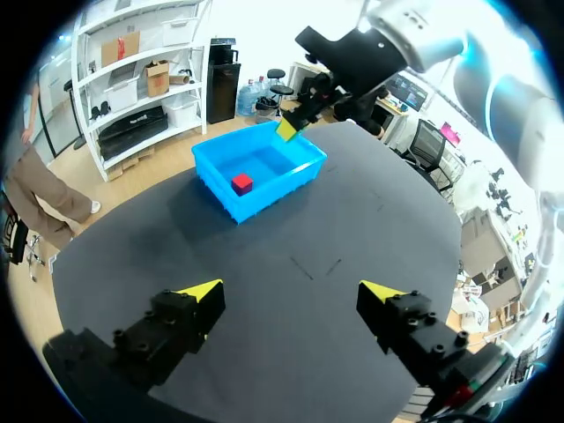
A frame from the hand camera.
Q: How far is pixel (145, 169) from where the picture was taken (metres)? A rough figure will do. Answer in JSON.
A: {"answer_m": 1.18}
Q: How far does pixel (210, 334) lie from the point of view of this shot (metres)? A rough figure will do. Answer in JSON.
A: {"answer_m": 0.20}
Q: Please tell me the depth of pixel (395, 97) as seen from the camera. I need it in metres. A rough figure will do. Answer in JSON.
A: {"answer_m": 1.90}
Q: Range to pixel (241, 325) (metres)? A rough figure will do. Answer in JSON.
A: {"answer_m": 0.21}
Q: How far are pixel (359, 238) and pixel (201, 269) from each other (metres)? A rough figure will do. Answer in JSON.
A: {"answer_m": 0.29}
